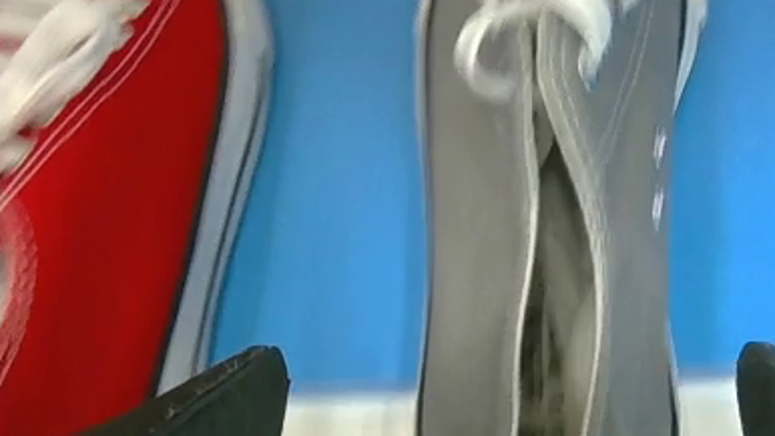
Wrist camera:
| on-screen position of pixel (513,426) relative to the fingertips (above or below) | below |
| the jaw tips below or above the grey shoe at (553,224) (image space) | below |
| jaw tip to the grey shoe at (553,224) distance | 3 cm |
